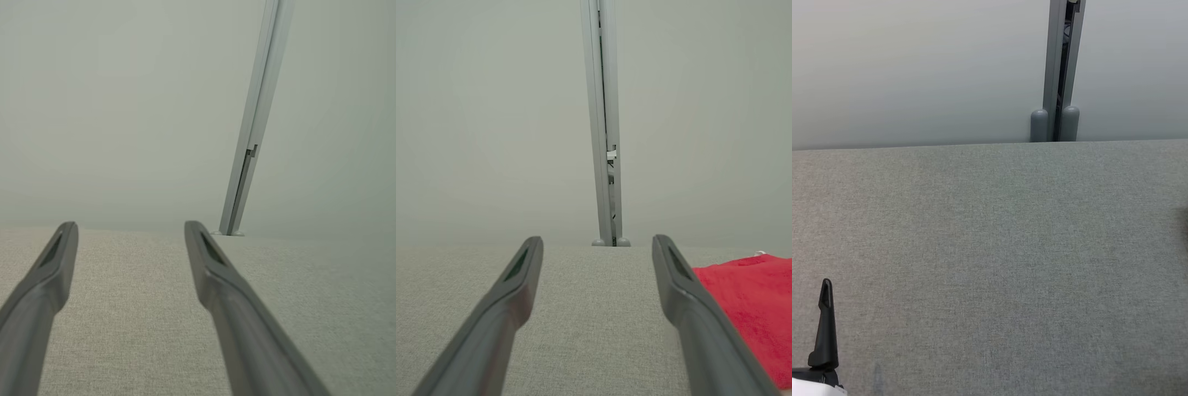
Question: How far off is the surface at column 72, row 91 from whoever took this picture?
Answer: ~591 mm

Question: What's the depth to the surface at column 116, row 168?
Answer: ~690 mm

Question: Which object has the greater depth, the surface at column 138, row 268 or the surface at column 369, row 117?
Answer: the surface at column 369, row 117

Question: The surface at column 362, row 269 vs the surface at column 41, row 354: is the first one nearer the camera? (yes/no)
Answer: no

Question: Taking depth into account, what's the distance between the surface at column 41, row 354 and the surface at column 116, row 168?
Answer: ~662 mm

Question: Distance of the surface at column 229, row 296 from the lens?
Answer: ~74 mm

